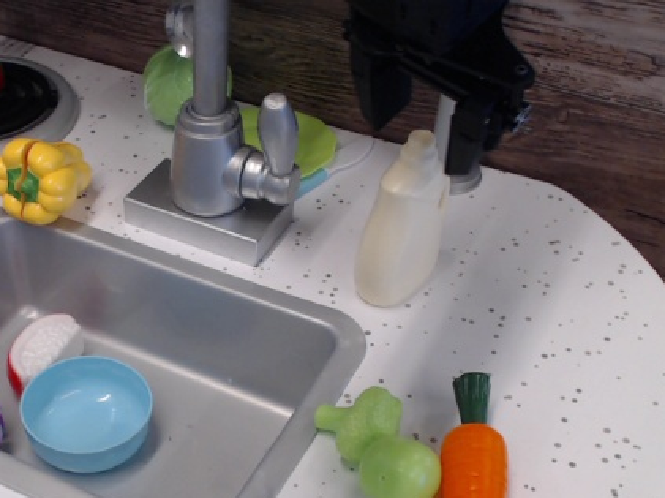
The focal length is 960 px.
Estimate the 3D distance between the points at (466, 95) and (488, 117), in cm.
1.4
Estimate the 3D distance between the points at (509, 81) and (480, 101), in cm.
1.8
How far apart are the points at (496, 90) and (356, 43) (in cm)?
7.2
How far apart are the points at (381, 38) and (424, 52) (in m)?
0.04
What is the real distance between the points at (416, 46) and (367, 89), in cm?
4.9
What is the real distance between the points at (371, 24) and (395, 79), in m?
0.04
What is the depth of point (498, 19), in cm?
41.8
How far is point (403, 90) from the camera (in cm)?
48.6
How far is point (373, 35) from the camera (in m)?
0.44
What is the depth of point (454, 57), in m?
0.41
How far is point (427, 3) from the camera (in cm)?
39.5
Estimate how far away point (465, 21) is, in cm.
40.7
